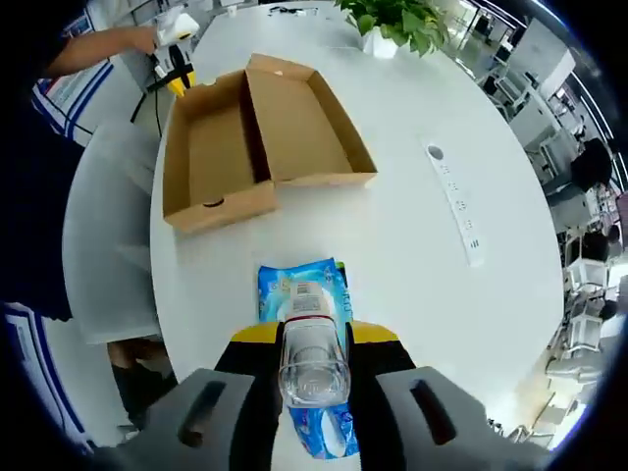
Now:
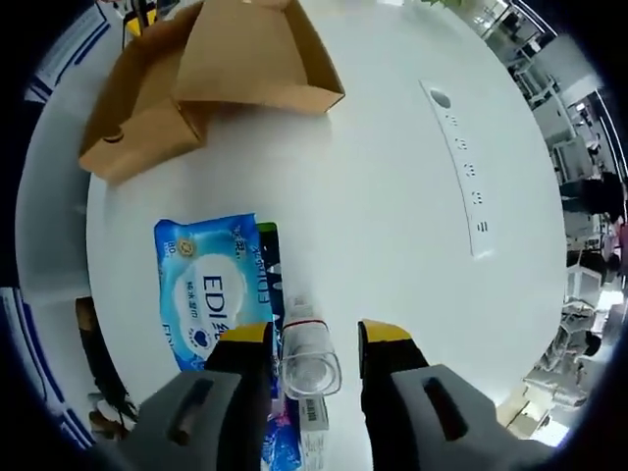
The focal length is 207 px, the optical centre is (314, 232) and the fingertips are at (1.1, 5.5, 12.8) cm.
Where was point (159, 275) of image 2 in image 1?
[259, 306]
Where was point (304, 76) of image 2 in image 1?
[344, 155]
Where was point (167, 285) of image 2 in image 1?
[270, 312]
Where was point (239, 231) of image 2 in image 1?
[329, 269]
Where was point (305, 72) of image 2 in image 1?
[344, 151]
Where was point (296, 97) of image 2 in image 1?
[351, 181]
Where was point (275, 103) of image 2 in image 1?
[335, 182]
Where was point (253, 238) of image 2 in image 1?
[338, 273]
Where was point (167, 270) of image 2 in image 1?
[270, 302]
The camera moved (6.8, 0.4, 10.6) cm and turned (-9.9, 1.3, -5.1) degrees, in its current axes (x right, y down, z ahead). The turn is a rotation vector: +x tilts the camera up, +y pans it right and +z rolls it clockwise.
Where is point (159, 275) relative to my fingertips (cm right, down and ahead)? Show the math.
Match in image 1: (259, 306)
Lens distortion: too large to triangulate
Depth by eye ≈ 15.3 cm
Right of the camera ≈ -14.8 cm
Down from the camera ≈ 4.1 cm
From the fingertips = (right, down, depth) - fingertips = (-14.8, 4.1, 15.3) - (1.1, 5.5, 12.8) = (-15.9, -1.4, 2.5) cm
Is that point where the fingertips would close? no
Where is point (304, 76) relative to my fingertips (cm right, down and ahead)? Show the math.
Match in image 1: (344, 155)
Lens distortion: too large to triangulate
Depth by eye ≈ 20.1 cm
Right of the camera ≈ -1.2 cm
Down from the camera ≈ -19.2 cm
From the fingertips = (right, down, depth) - fingertips = (-1.2, -19.2, 20.1) - (1.1, 5.5, 12.8) = (-2.3, -24.7, 7.3) cm
Is that point where the fingertips would close? no
